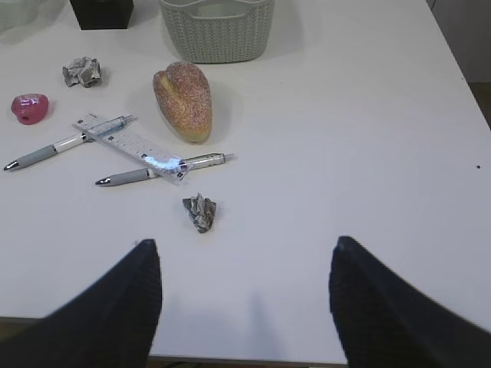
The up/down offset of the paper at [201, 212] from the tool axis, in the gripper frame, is 4.5 inches down.
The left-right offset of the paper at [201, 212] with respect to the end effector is 1.4 inches left.
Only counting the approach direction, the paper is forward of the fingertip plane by 8.3 inches.
